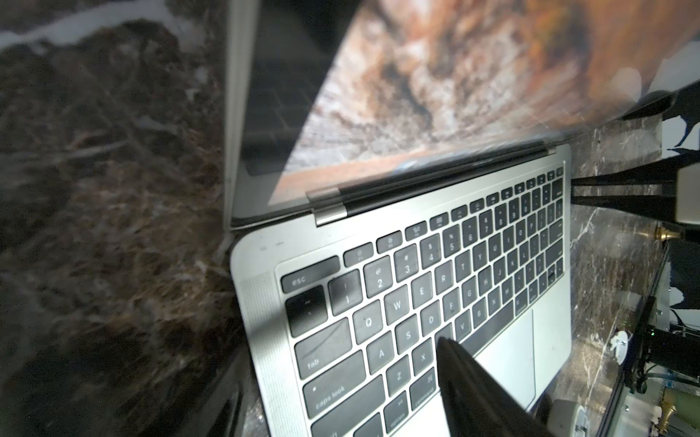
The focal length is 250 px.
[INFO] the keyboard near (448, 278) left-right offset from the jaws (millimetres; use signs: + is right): 64
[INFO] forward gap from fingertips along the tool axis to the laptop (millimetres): 50
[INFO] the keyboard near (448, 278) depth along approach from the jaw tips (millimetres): 55
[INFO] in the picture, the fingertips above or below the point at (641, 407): above
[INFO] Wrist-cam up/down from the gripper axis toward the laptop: up
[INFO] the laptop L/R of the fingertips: right
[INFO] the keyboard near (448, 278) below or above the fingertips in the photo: above
